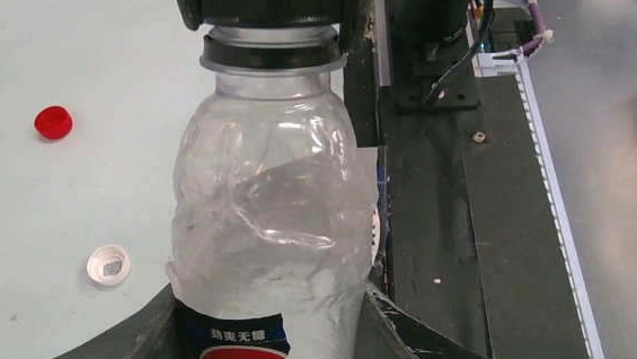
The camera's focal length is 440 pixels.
Q: How wide is the white cap located at (109,263), for grasping purposes?
A: 0.034 metres.
Q: How wide is the red cap located at (54,122), for grasping purposes?
A: 0.032 metres.
Q: the depth at the white cap located at (109,263)?
A: 0.341 metres.
